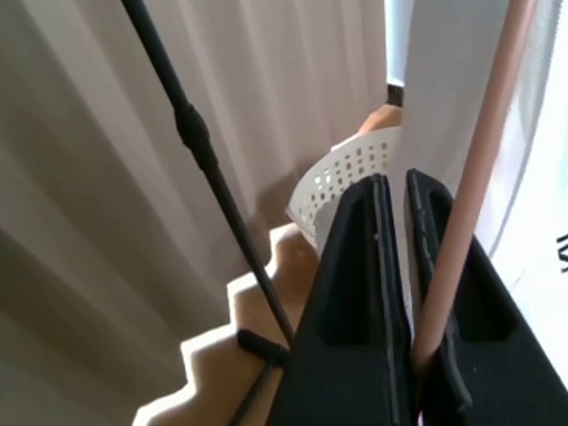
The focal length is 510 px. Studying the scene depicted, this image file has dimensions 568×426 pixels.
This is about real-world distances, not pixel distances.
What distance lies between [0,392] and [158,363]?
1.180ft

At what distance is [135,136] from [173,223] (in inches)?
8.64

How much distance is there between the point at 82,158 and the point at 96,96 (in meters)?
0.097

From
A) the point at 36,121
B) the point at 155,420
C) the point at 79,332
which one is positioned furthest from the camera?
the point at 155,420

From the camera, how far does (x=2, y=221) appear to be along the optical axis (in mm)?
747

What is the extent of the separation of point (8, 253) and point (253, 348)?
69.7 centimetres

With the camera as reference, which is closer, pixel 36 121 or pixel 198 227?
pixel 36 121

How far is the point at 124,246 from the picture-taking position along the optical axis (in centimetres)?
95.4

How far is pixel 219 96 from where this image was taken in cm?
95.6

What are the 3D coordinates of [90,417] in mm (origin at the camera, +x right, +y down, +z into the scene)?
(-393, 422, 1091)

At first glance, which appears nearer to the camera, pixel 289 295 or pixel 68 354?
pixel 68 354

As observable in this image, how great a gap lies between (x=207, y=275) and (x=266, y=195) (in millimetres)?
230

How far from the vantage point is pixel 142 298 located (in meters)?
1.061

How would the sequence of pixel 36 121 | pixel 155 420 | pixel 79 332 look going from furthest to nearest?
pixel 155 420 > pixel 79 332 > pixel 36 121

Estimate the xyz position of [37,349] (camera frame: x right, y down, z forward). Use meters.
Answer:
(-0.415, 0.234, 0.918)

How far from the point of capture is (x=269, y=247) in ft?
4.375

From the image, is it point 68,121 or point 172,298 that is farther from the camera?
point 172,298

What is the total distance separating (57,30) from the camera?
70.1 centimetres

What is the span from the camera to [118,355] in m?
1.081

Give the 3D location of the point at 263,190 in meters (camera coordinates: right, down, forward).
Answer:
(-0.043, -0.053, 1.182)

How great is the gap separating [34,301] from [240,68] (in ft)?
1.736

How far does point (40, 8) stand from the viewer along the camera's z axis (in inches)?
26.56

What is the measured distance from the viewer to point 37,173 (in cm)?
76.1
